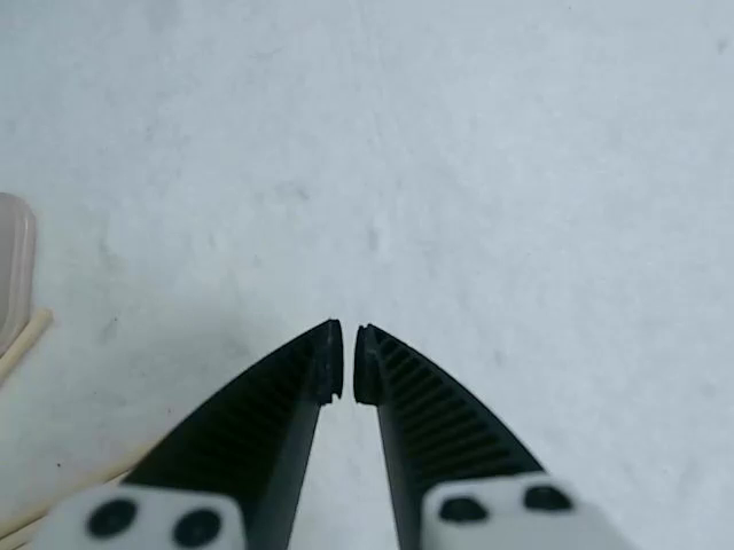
Say which is nearer to the lens: the point at (407, 426) or the point at (500, 135).
The point at (407, 426)
At what distance from the camera does the point at (366, 427) appear (cm)?
19.5 cm
What's the range from the camera to the point at (192, 281) (cm)?
21.0 cm
